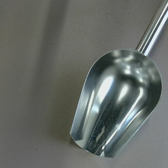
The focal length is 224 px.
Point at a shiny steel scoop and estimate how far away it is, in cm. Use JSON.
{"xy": [116, 107], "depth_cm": 29.9}
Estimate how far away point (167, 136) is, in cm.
32.2
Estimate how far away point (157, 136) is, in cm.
32.1
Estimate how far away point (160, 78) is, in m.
0.280
